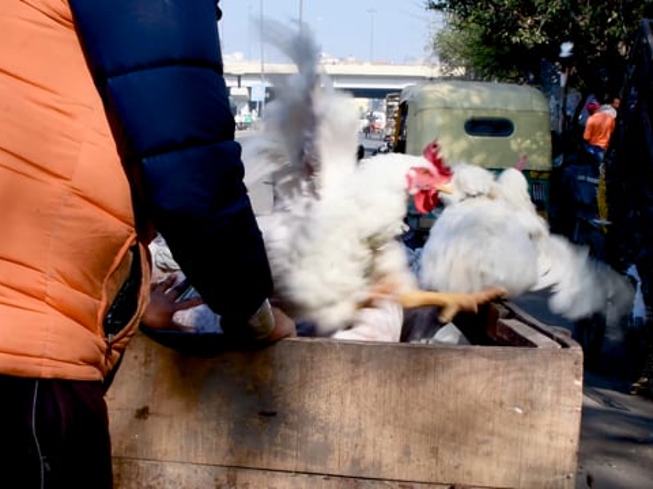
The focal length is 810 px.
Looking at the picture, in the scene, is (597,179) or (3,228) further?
(597,179)

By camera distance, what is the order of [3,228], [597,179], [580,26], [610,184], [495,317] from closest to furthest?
[3,228], [495,317], [610,184], [597,179], [580,26]

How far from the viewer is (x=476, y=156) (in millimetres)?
10969

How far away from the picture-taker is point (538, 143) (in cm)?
1122

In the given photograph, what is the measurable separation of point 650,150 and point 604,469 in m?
2.24

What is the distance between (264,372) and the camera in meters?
2.16

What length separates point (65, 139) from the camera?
5.59 feet

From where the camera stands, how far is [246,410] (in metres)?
2.16

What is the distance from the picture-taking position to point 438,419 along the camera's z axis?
210 cm

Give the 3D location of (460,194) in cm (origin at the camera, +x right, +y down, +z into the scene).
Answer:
(68, -25, 415)

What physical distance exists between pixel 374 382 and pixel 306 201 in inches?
48.8

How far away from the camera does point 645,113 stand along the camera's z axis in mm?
5893

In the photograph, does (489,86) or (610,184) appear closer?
(610,184)

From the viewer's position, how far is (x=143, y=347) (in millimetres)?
2196

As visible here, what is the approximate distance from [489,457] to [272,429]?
0.57 metres

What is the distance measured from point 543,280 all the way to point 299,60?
1.98 m

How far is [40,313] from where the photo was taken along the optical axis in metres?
1.69

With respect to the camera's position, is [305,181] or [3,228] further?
[305,181]

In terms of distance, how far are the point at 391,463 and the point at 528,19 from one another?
13.8m

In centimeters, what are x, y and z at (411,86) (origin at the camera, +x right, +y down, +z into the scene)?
(133, -248, 1268)

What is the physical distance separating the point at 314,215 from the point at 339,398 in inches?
44.7

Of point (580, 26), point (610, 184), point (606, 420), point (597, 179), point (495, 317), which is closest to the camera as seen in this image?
point (495, 317)

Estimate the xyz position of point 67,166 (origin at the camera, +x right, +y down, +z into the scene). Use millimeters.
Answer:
(-553, -167, 1706)
